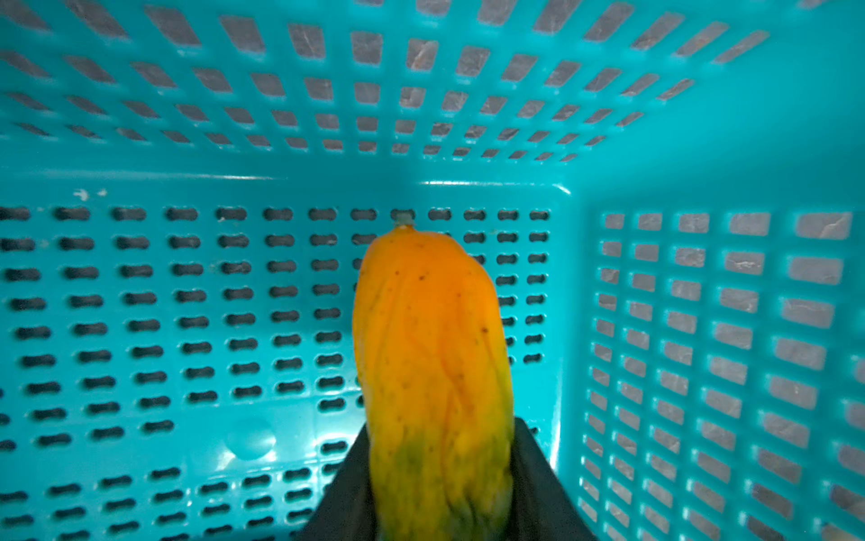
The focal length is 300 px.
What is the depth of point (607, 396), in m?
0.13
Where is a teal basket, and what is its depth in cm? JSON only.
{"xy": [629, 145], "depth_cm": 10.0}
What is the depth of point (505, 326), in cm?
13.8
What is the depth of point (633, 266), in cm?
11.6
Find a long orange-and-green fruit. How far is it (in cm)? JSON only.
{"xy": [430, 350], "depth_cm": 6.6}
